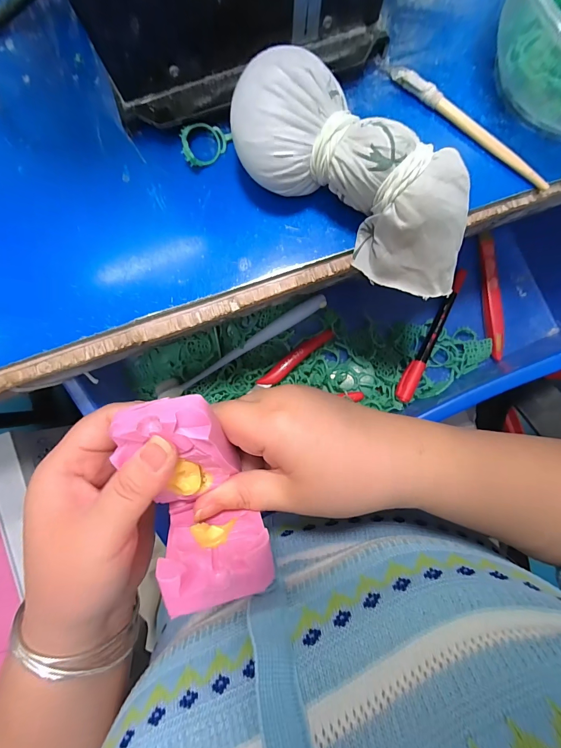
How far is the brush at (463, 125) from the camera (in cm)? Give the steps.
Edge pixels: (381, 59), (549, 186)
Real span across the line of sight ≈ 12.2 cm
Span in the image = √((549 - 381)² + (186 - 59)²) = 211 px
Focal length ≈ 340 px
Distance = focal length · real span / span in the image = 340 · 12.2 / 211 = 19.7 cm
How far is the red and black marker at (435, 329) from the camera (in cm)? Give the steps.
Edge pixels: (461, 269), (401, 402)
Real span across the line of sight ≈ 14.1 cm
Span in the image = √((461 - 401)² + (402 - 269)²) = 146 px
Distance = focal length · real span / span in the image = 340 · 14.1 / 146 = 32.8 cm
